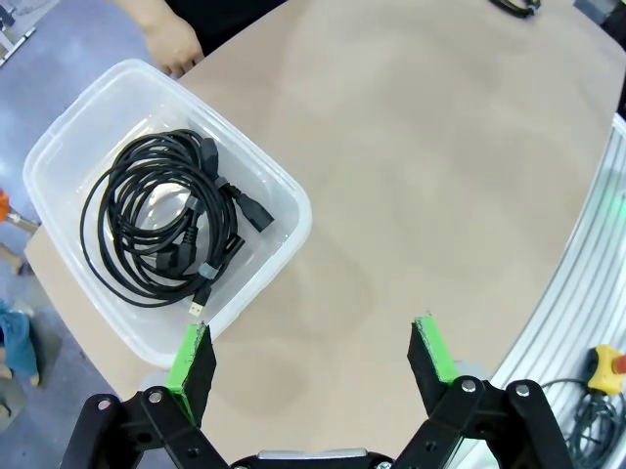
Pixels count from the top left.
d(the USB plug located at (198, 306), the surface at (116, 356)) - 5.8 inches
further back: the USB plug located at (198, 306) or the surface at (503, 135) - the surface at (503, 135)
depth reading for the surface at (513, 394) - 3.4 inches
